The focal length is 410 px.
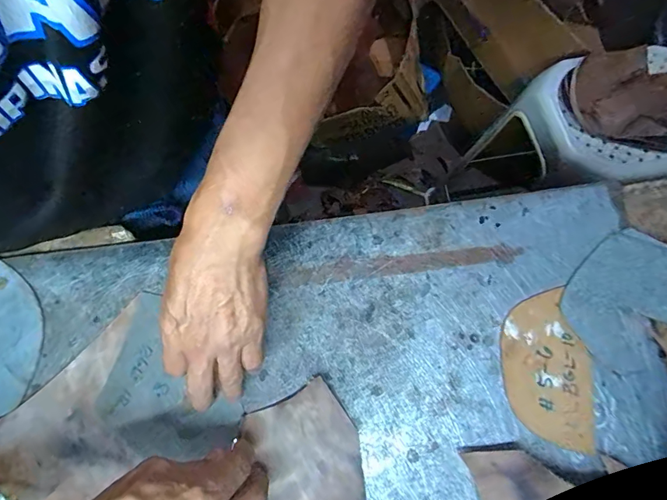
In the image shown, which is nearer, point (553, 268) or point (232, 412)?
point (232, 412)

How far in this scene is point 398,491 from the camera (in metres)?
0.34

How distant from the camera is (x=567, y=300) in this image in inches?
14.89

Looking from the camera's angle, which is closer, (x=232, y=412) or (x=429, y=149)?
(x=232, y=412)

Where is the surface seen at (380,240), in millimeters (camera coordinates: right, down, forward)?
(43, -9, 392)

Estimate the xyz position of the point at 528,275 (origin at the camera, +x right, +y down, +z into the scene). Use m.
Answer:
(0.174, 0.023, 0.386)

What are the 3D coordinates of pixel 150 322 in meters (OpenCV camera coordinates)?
(-0.166, 0.066, 0.366)

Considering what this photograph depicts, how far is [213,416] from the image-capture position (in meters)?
0.35

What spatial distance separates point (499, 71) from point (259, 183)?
1.14 m

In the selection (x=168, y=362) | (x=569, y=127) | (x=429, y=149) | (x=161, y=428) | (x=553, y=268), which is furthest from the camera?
(x=429, y=149)

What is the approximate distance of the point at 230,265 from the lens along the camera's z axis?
0.27m

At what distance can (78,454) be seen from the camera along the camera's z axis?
0.33 meters

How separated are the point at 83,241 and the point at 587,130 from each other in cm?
79.6

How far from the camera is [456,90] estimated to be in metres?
1.35

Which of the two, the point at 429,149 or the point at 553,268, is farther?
the point at 429,149

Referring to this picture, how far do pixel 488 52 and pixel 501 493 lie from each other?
1183 mm

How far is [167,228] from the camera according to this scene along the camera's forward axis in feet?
1.40

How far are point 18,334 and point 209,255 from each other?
0.765 ft

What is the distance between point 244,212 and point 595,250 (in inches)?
12.53

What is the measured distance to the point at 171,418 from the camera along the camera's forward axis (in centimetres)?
34.6

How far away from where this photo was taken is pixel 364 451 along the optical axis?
0.35m

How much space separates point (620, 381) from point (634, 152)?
1.752 feet

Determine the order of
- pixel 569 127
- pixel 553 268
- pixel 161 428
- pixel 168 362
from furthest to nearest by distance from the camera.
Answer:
1. pixel 569 127
2. pixel 553 268
3. pixel 161 428
4. pixel 168 362
